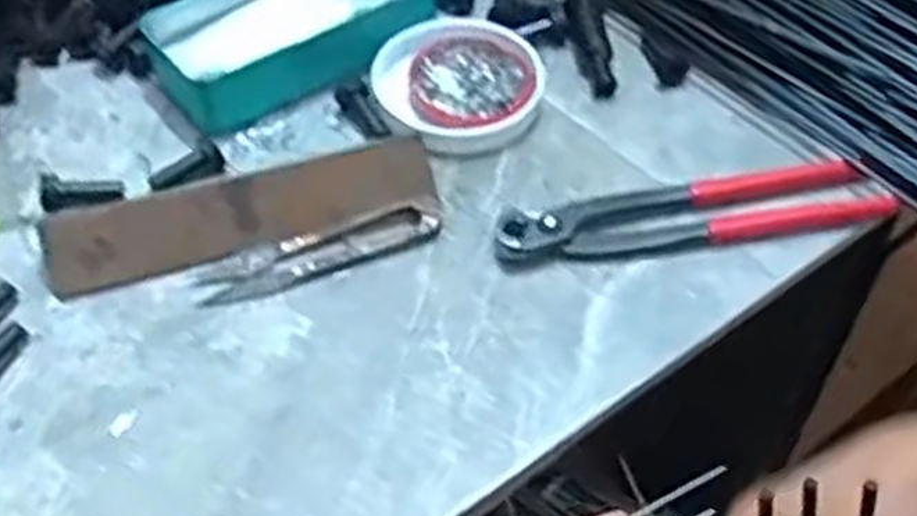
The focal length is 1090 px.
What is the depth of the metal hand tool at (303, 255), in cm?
50.4
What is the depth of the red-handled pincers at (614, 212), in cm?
52.5
